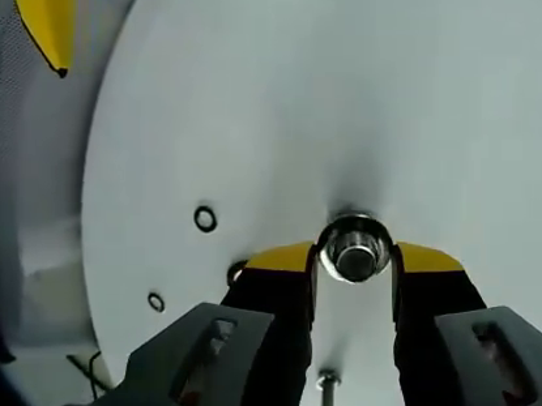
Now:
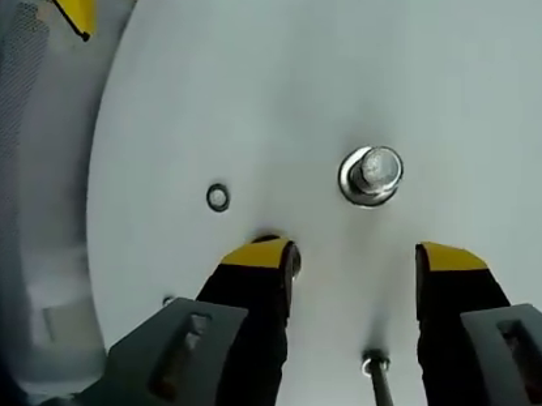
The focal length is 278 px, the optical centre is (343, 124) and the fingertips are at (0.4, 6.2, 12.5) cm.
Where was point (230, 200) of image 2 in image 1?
[217, 222]
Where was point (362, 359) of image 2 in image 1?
[318, 376]
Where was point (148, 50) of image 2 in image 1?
[148, 46]
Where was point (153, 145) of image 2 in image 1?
[146, 153]
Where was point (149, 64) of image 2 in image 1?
[147, 64]
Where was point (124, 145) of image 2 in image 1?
[120, 146]
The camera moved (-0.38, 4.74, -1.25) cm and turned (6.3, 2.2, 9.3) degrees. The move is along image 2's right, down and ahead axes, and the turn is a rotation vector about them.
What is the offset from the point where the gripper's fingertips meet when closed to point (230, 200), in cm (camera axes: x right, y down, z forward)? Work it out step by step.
Same point in image 1: (217, 222)
Lens distortion: too large to triangulate
Depth by eye ≈ 16.3 cm
Right of the camera ≈ -7.3 cm
Down from the camera ≈ 4.9 cm
From the fingertips = (right, down, depth) - fingertips = (-7.3, 4.9, 16.3) - (0.4, 6.2, 12.5) = (-7.7, -1.3, 3.8) cm
Between the fingers? no
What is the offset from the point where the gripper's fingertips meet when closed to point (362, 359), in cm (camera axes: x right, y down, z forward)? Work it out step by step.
Same point in image 1: (318, 376)
Lens distortion: too large to triangulate
Depth by eye ≈ 13.5 cm
Right of the camera ≈ 1.2 cm
Down from the camera ≈ 15.7 cm
From the fingertips = (right, down, depth) - fingertips = (1.2, 15.7, 13.5) - (0.4, 6.2, 12.5) = (0.8, 9.5, 1.0) cm
Between the fingers? no
